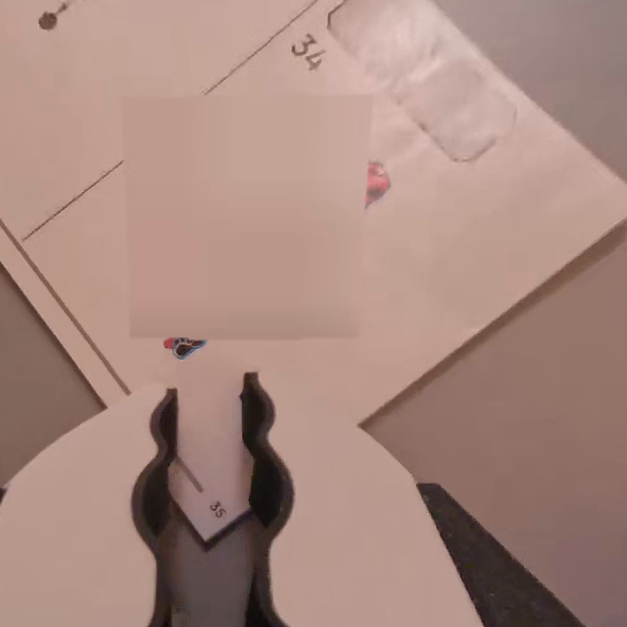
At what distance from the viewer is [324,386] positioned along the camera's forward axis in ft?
0.480

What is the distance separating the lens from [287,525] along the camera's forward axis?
83mm

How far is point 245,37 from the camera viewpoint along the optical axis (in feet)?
0.572

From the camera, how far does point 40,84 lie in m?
0.170

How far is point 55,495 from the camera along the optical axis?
8.3cm

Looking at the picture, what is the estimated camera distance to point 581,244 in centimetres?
15.8
